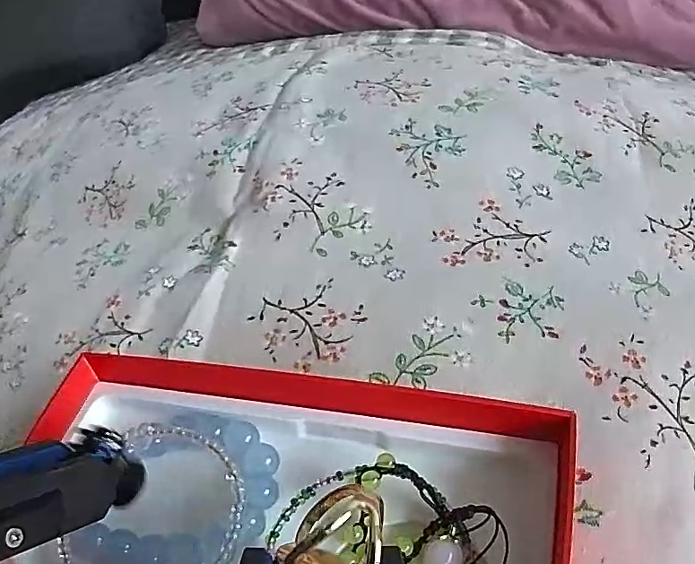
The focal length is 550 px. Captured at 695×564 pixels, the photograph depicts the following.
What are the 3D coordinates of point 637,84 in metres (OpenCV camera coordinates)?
(0.213, -0.162, 0.361)

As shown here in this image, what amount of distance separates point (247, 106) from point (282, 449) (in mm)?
294

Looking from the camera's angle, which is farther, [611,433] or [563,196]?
[563,196]

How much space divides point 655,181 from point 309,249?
0.20 metres

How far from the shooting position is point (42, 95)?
0.71m

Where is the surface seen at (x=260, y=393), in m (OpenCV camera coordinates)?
(-0.029, 0.037, 0.181)

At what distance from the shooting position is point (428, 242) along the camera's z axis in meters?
0.29

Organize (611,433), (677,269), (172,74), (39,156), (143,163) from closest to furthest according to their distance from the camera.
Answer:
(611,433) → (677,269) → (143,163) → (39,156) → (172,74)

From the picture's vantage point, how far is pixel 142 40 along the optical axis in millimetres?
707

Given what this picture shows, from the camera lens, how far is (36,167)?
448 millimetres

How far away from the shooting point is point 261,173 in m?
0.34

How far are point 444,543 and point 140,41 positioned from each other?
776mm

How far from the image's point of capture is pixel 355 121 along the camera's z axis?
1.152 feet

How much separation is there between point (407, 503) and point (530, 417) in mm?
45

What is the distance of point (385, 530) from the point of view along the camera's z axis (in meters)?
0.15

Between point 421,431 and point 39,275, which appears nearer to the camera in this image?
point 421,431

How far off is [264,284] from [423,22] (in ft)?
1.21

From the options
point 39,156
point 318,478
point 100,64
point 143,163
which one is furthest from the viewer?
point 100,64

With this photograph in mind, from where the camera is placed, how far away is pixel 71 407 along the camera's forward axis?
188mm

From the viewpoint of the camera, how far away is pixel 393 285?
27.0 centimetres

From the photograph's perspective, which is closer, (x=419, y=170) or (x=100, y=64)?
(x=419, y=170)

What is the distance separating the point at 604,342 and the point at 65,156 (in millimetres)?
433

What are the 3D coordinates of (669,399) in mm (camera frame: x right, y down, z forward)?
(135, 41, 201)
